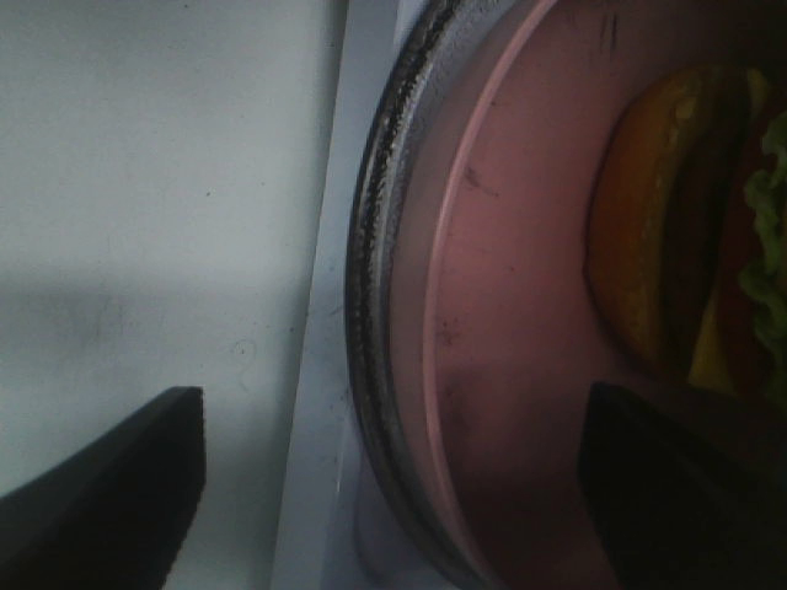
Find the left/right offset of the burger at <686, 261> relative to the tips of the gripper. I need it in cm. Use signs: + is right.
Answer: 8.8
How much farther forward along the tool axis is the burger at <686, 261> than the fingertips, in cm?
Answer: 6.9
